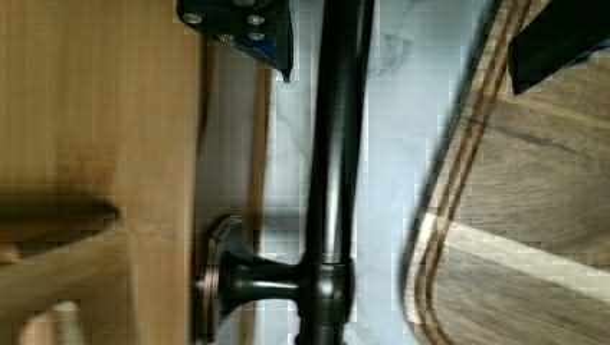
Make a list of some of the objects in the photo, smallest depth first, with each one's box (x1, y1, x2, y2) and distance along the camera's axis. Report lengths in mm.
1. wooden cabinet: [0, 0, 201, 345]; 148 mm
2. black metal bar: [306, 0, 374, 263]; 184 mm
3. wooden cutting board: [404, 0, 610, 345]; 250 mm

